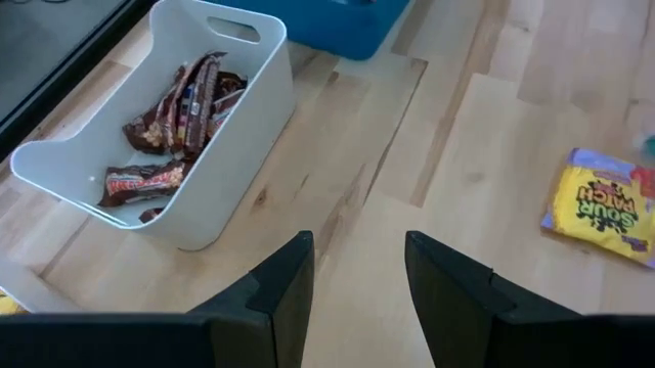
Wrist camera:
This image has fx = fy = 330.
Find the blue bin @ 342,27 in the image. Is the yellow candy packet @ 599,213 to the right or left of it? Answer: Right
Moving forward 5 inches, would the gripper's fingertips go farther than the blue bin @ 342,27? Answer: Nope
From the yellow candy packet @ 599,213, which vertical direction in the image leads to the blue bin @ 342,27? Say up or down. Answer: Up
